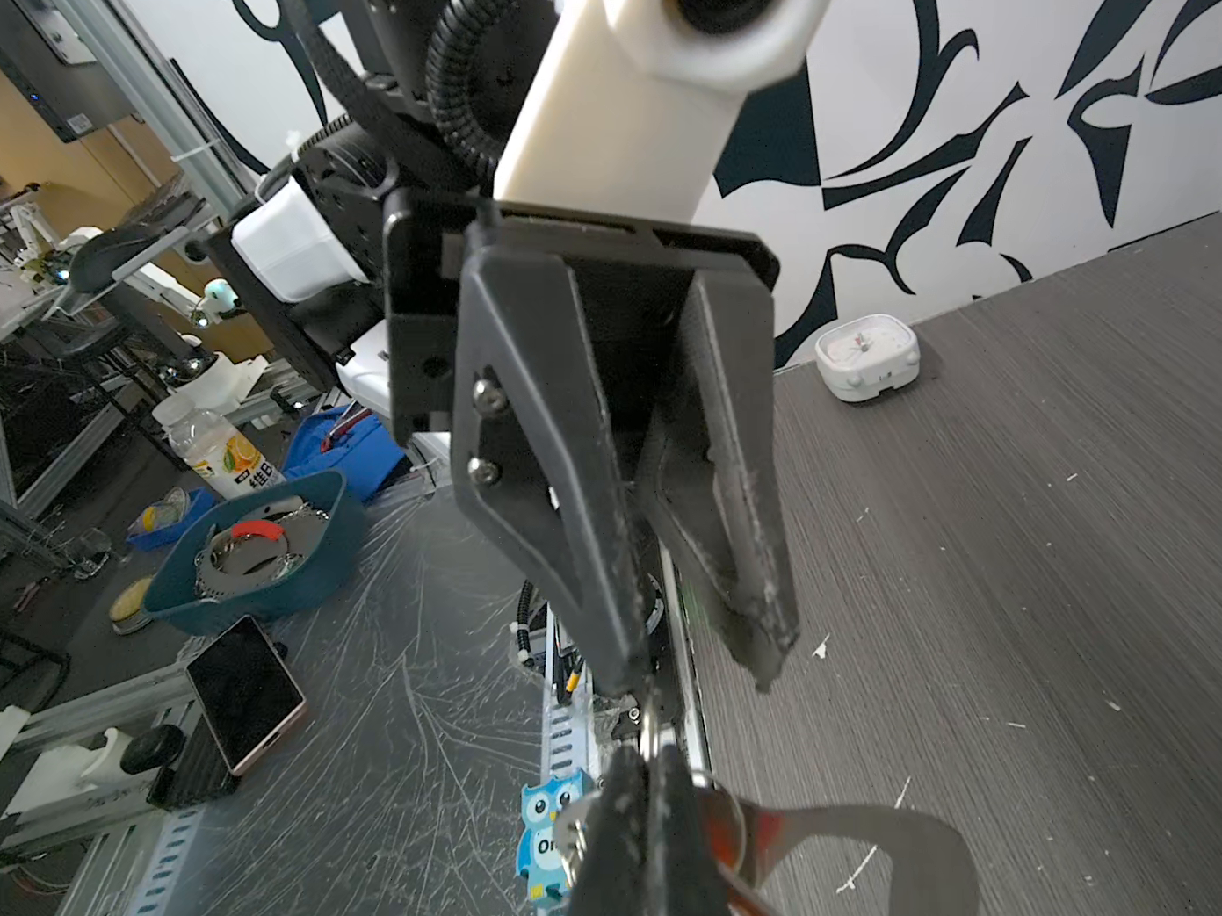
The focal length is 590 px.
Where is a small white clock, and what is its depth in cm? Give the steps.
Location: (869, 352)
Endpoints: (821, 375), (915, 337)
Apparent size = √((915 − 821)² + (375 − 337)²) = 101 px
True size ≈ 9.7 cm
Depth = focal length × true size / apparent size = 590 × 9.7 / 101 = 56.7 cm
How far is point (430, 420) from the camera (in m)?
0.162
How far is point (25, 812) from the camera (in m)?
0.572
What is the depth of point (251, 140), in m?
0.551
